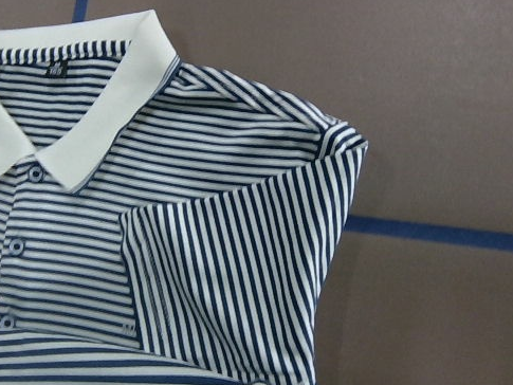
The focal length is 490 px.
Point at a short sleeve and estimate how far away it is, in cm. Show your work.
Pixel: (227, 268)
Edges: (123, 247), (322, 281)
Apparent size = sqrt((322 - 123)**2 + (281 - 247)**2) = 202 px
Actual size ~ 12.2 cm
Depth = focal length * actual size / apparent size = 490 * 12.2 / 202 = 29.6 cm
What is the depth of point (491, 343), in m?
0.262
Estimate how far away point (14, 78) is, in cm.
35.3
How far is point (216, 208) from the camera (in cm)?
29.5
